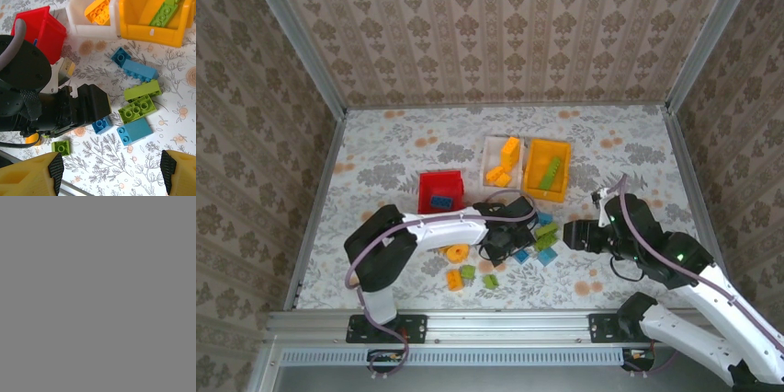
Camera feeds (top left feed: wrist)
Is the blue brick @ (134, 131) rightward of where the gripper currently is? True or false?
True.
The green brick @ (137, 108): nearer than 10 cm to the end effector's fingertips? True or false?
False.
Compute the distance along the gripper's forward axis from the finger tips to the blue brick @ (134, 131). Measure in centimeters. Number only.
15.2
